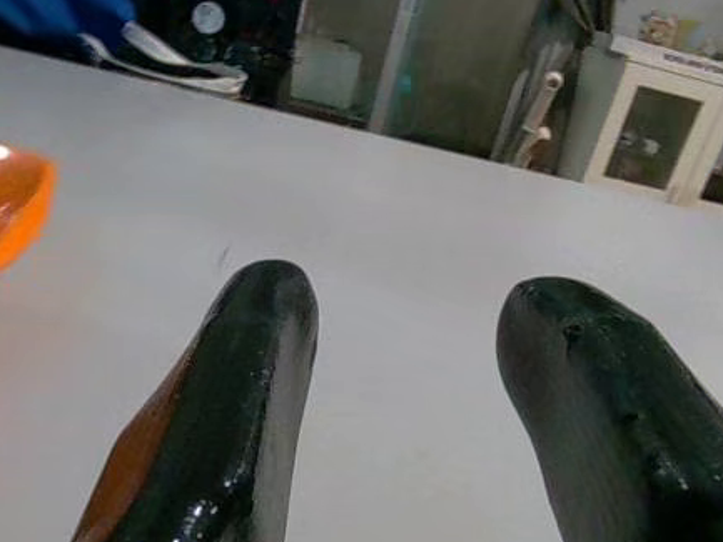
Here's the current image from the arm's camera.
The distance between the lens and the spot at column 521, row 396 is 0.099 m.
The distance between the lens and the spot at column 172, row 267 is 0.320 m.
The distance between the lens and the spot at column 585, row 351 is 0.078 m.
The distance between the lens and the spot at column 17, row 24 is 0.742 m.
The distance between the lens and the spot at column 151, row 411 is 0.067 m.
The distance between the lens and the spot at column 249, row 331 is 0.076 m.
